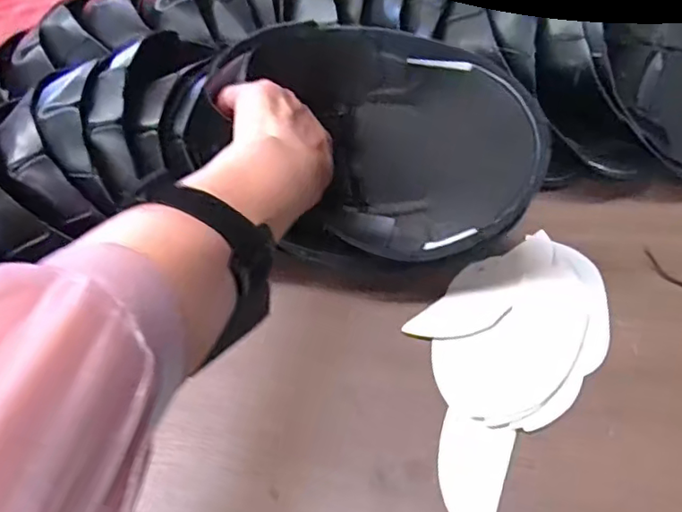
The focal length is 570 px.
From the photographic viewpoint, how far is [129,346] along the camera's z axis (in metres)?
0.188

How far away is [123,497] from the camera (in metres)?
0.180

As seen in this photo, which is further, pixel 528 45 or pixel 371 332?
pixel 528 45

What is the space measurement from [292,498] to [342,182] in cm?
23.4

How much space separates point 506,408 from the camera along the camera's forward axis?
1.265ft

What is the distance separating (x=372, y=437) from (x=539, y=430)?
10.9 centimetres

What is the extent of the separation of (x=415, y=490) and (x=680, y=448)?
0.167 meters

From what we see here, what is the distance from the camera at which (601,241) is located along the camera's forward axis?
48.0cm

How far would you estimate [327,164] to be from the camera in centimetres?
38.3

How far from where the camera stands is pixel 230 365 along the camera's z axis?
40.4 centimetres

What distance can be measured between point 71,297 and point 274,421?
232mm

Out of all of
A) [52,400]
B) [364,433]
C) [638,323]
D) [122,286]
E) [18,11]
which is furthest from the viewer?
[18,11]

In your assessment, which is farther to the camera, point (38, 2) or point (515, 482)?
point (38, 2)

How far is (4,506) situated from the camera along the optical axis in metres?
0.140

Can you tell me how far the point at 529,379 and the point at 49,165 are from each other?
376 millimetres

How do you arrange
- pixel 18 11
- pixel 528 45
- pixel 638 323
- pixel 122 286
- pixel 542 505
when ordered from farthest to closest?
pixel 18 11, pixel 528 45, pixel 638 323, pixel 542 505, pixel 122 286

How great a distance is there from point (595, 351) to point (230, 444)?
10.39 inches

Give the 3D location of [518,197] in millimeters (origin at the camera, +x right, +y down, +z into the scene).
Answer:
(127, -42, 408)

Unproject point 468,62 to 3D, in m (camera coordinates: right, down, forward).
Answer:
(0.087, -0.132, 0.390)

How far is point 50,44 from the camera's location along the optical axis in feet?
1.786

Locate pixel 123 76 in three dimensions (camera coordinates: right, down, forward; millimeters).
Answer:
(-166, -137, 435)

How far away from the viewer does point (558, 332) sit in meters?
0.420

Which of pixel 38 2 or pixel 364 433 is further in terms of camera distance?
pixel 38 2
